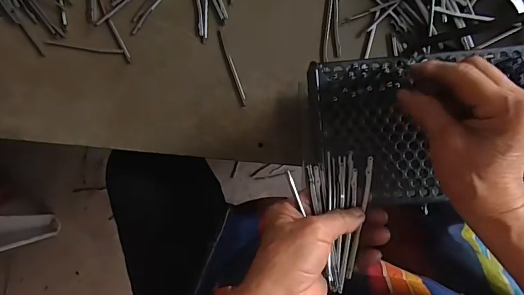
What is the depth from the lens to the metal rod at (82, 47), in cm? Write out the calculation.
Edges: (45, 43), (123, 52)
Actual size across the line of sight ≈ 10.4 cm
Size in pixels = √((123 - 45)² + (52 - 43)²) = 79 px
Focal length ≈ 380 px
Distance from the camera = focal length × actual size / size in pixels = 380 × 10.4 / 79 = 50.0 cm
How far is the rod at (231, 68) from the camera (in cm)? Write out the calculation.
Edges: (217, 29), (245, 106)
Actual size across the line of sight ≈ 10.4 cm
Size in pixels = √((245 - 217)² + (106 - 29)²) = 82 px
Distance from the camera = focal length × actual size / size in pixels = 380 × 10.4 / 82 = 48.2 cm
